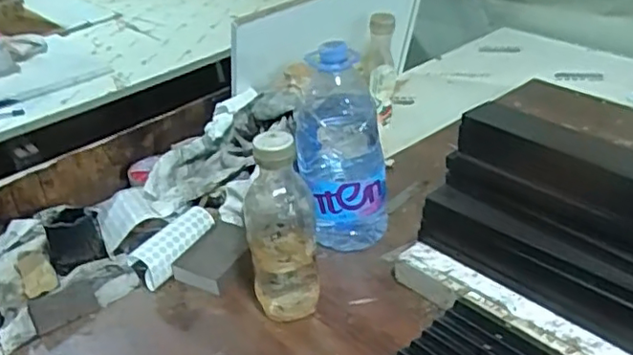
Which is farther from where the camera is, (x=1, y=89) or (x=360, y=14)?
(x=1, y=89)

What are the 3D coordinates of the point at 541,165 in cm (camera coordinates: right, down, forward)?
(19.6, -1.1, 54.3)

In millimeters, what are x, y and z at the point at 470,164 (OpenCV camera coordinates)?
(151, -13, 607)

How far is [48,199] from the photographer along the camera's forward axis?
89.3cm

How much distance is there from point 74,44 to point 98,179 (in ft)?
2.36

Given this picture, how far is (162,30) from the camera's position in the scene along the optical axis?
1.49 m

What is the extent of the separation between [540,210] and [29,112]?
40.02 inches

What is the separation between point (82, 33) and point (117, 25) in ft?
0.30

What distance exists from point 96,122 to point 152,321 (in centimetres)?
68.2

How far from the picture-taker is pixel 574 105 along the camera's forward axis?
102.1 cm

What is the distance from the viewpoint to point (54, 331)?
696mm

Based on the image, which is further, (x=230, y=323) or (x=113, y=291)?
(x=113, y=291)

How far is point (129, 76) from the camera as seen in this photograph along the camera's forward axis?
1.32 meters

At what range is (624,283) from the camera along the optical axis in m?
0.53

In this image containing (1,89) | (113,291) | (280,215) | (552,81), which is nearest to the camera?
(280,215)

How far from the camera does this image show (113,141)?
90.8 centimetres

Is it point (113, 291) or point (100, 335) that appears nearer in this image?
point (100, 335)

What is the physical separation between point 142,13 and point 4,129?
0.57 metres

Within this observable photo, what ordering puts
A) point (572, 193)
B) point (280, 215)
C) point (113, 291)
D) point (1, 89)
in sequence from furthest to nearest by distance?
point (1, 89) → point (113, 291) → point (280, 215) → point (572, 193)

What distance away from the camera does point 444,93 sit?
111.2 centimetres

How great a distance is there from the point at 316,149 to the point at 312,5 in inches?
9.74

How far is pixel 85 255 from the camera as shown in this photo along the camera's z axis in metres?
0.79

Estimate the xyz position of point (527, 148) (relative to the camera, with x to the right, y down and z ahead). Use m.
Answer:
(0.187, -0.025, 0.551)
